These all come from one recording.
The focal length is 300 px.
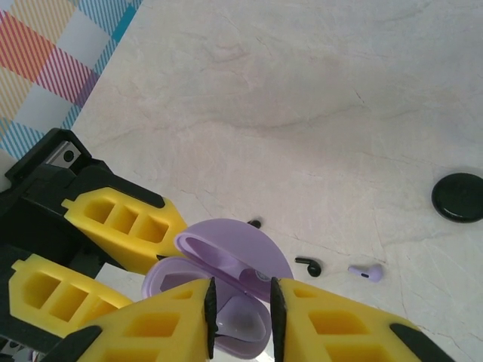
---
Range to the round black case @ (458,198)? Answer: About 282 millimeters from the camera.
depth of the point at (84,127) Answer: It's about 601 millimeters away.
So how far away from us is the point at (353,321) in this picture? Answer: Roughly 66 millimeters from the viewpoint.
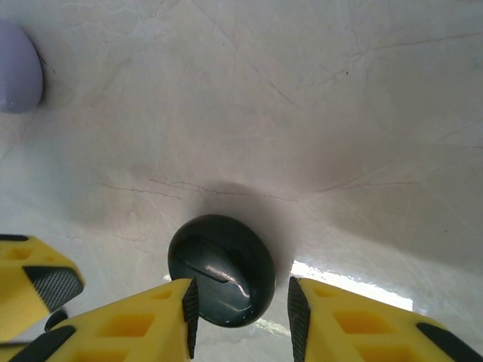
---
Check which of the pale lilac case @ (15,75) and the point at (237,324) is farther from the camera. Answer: The pale lilac case @ (15,75) is further.
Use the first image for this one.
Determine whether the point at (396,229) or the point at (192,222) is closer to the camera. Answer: Closer: the point at (396,229)
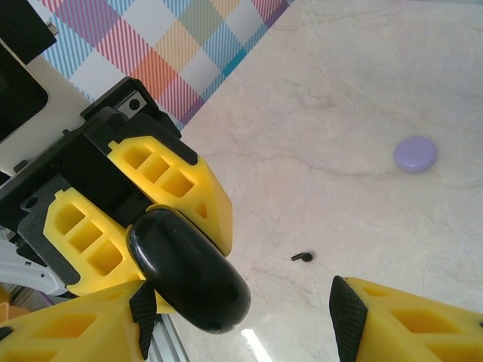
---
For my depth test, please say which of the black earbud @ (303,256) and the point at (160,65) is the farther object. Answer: the point at (160,65)
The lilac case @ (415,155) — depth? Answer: Approximately 384 millimeters.
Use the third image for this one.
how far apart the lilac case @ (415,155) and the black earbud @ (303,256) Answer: Around 201 millimeters.
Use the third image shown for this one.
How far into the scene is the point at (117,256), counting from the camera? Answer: About 111 millimeters from the camera.
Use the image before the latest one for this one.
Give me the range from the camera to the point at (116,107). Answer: About 144 millimeters from the camera.
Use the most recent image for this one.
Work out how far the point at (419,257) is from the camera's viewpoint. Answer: I'd say 346 millimeters.
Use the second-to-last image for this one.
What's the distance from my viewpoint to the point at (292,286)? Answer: Estimated at 86 millimeters.
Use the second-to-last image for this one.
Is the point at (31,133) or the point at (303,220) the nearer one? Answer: Looks like the point at (303,220).
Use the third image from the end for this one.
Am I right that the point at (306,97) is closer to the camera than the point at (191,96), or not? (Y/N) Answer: Y
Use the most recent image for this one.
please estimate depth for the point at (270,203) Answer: I'd estimate 500 millimeters.
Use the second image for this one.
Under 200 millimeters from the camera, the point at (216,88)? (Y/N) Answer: Y
